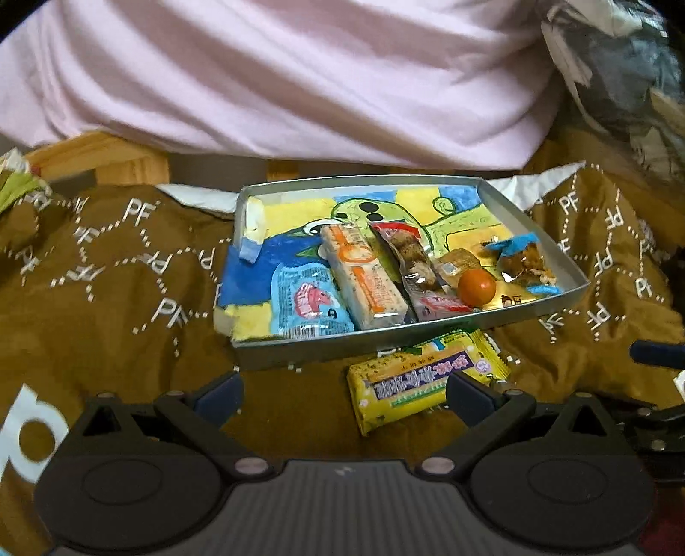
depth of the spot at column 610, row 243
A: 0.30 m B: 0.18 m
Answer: A: 0.30 m
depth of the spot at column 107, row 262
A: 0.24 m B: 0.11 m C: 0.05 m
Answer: A: 0.24 m
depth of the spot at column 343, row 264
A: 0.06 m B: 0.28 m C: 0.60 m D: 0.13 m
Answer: B: 0.28 m
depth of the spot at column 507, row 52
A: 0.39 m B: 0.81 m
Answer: A: 0.39 m
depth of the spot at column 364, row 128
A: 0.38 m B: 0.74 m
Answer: A: 0.38 m
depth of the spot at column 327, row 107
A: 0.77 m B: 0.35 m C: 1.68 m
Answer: B: 0.35 m
